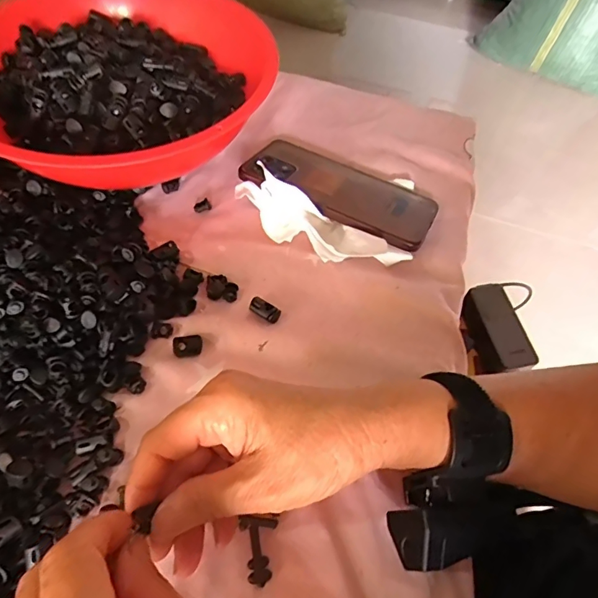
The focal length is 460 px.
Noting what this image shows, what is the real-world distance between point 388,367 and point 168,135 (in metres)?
0.24

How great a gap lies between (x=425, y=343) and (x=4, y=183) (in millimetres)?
333

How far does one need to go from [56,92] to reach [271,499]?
1.082ft

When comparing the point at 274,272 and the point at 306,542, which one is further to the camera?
the point at 274,272

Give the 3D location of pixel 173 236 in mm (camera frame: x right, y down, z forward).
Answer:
(-101, -51, 370)

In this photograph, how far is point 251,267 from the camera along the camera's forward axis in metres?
0.36

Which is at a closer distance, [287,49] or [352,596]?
[352,596]

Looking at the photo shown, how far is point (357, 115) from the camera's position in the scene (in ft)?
1.54

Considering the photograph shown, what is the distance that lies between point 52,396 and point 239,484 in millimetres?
152

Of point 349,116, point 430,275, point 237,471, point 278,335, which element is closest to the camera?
point 237,471

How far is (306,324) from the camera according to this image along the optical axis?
1.104 ft

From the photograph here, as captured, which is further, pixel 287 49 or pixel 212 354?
pixel 287 49

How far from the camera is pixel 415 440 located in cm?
23.4

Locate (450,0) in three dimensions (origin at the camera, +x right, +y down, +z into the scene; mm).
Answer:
(558, -1097, 1695)

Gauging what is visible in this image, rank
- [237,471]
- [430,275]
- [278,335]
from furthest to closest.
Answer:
[430,275], [278,335], [237,471]

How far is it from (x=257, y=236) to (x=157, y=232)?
0.08 m

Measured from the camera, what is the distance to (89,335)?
0.998 ft

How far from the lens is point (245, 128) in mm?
435

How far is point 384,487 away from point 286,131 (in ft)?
1.07

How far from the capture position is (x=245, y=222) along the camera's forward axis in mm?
380

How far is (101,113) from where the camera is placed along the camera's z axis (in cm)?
34.3

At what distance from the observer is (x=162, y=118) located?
0.35 metres

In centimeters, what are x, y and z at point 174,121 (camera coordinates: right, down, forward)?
(-9.7, -13.8, 35.7)
